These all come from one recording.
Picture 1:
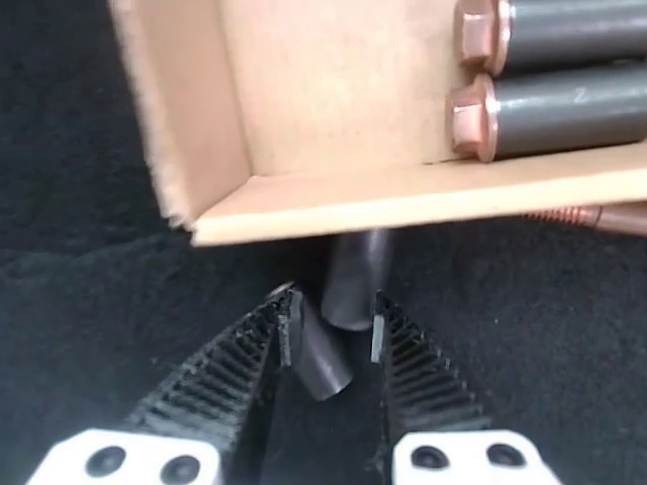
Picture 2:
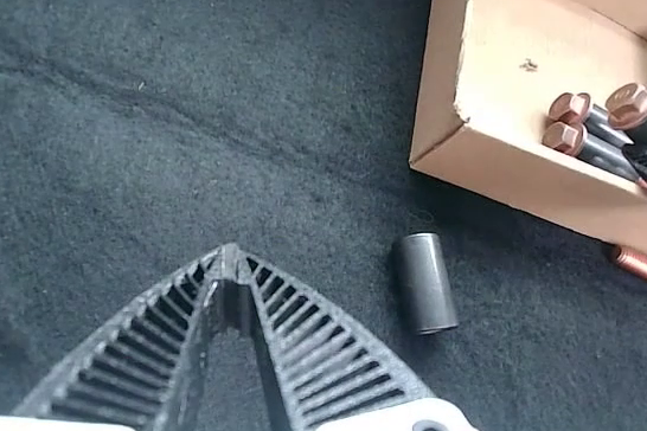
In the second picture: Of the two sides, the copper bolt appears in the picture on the right.
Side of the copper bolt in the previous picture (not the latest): right.
